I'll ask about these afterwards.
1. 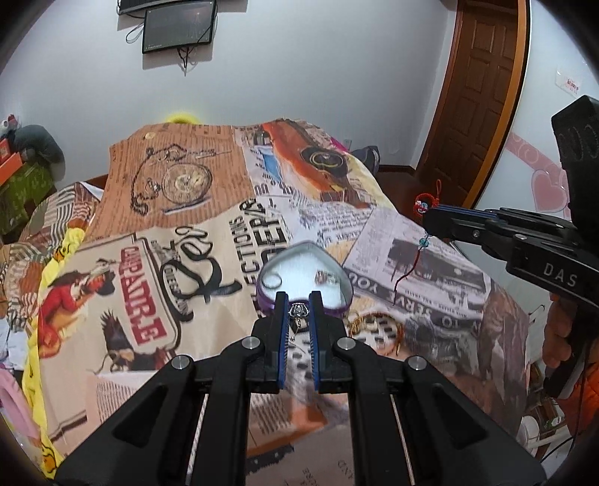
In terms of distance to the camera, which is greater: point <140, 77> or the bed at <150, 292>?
point <140, 77>
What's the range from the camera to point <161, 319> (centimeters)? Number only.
21.4
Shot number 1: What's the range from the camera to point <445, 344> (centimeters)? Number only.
20.1
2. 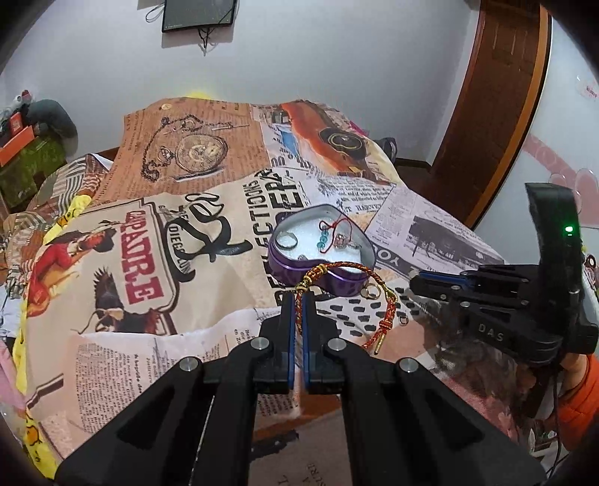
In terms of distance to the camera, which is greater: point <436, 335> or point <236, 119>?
point <236, 119>
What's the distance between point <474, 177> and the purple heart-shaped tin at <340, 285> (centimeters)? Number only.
196.2
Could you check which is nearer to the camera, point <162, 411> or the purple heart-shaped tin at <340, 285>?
point <162, 411>
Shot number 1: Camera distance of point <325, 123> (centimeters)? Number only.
148.7
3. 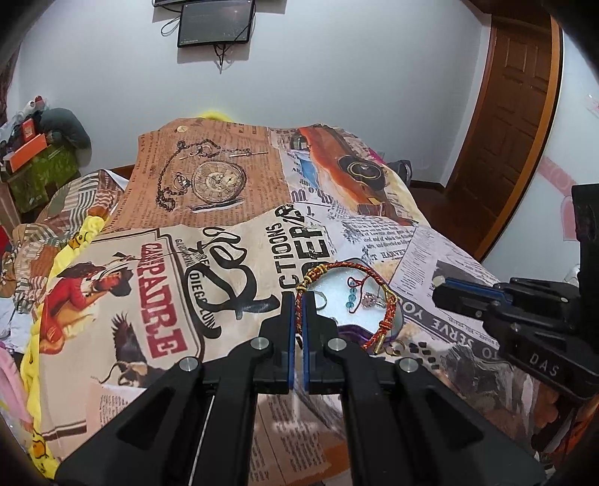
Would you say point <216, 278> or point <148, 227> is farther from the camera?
point <148, 227>
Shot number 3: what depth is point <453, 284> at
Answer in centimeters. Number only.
13.0
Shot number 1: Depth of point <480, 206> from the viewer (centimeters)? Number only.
93.9
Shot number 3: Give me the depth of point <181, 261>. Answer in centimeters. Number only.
26.2
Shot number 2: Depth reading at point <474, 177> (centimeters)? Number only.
144.4
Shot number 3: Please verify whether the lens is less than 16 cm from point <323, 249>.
no
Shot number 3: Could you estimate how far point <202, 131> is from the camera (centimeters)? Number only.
53.7
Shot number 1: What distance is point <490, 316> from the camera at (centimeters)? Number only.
21.6
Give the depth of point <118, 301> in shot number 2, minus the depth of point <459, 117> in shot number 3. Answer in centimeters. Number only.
-129.9
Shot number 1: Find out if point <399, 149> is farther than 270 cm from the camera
no
